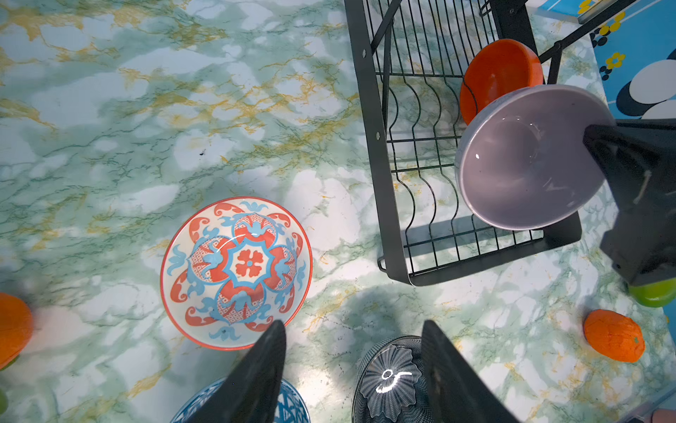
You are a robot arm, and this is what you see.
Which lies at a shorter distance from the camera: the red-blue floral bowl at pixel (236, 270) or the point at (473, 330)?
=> The red-blue floral bowl at pixel (236, 270)
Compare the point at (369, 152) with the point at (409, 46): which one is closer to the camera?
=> The point at (369, 152)
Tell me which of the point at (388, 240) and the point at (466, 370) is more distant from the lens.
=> The point at (388, 240)
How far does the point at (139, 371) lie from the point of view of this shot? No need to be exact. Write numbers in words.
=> Twenty-two centimetres
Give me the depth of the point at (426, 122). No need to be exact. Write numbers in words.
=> Thirty-six centimetres
